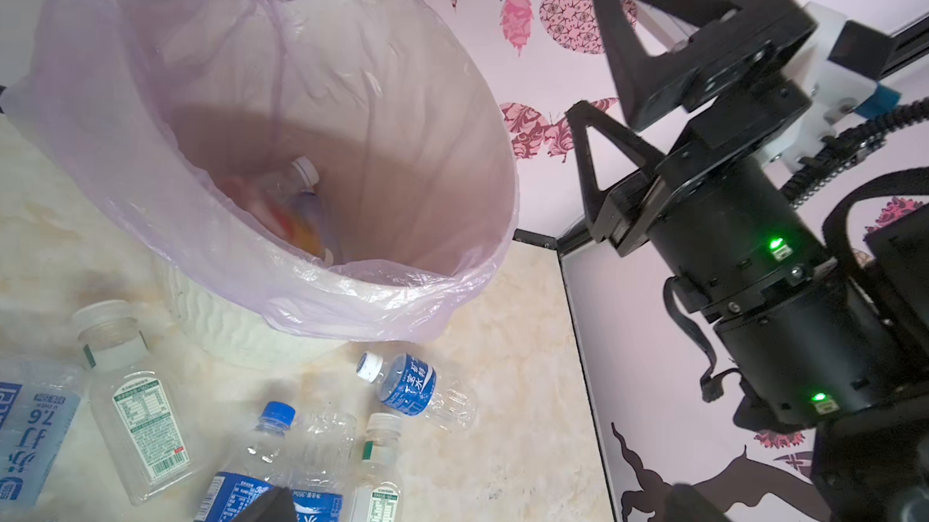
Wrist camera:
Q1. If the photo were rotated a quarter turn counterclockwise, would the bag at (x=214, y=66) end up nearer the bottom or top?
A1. bottom

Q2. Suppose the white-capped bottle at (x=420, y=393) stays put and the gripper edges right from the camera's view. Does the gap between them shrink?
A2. no

